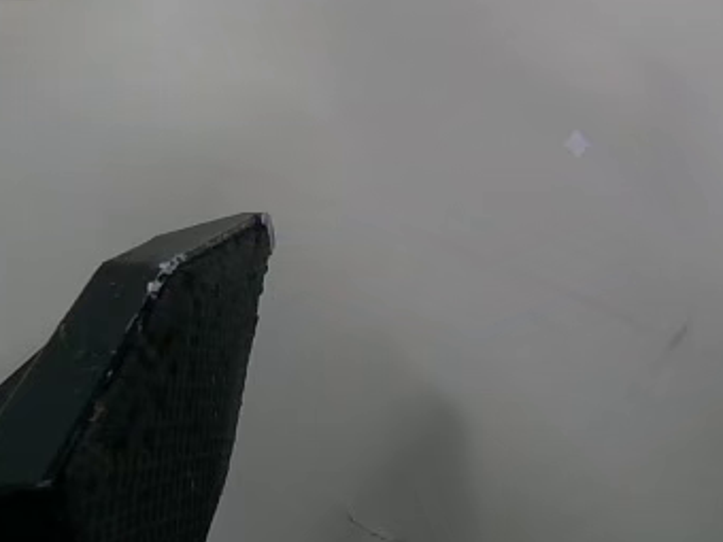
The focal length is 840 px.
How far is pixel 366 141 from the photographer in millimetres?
149

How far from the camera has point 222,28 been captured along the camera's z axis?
0.146m

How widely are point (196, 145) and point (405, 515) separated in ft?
0.218

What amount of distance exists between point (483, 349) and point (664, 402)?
3.6 centimetres

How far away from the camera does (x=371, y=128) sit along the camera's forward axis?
0.150 meters

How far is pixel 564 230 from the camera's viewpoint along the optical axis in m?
0.155

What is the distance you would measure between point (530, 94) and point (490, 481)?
74 millimetres

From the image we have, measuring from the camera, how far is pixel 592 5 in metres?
0.172

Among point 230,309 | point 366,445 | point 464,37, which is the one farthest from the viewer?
point 464,37

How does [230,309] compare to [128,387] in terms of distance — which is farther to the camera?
[230,309]

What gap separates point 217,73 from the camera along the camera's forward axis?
0.143 m

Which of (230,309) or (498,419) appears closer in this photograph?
(230,309)

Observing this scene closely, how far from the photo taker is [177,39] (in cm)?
14.3

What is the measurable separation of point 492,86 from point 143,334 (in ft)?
0.352

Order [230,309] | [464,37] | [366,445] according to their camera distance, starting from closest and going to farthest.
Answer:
[230,309] → [366,445] → [464,37]

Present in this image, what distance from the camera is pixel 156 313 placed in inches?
2.84

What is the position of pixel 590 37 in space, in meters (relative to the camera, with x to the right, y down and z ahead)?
(0.048, -0.049, 0.170)

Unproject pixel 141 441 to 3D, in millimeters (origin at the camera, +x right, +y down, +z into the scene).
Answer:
(-17, 13, 71)

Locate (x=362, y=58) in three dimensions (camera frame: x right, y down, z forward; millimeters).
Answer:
(0, -39, 153)

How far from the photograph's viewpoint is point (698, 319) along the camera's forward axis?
0.514ft

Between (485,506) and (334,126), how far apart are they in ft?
0.224

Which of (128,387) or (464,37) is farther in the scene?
(464,37)

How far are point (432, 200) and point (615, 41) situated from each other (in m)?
0.060
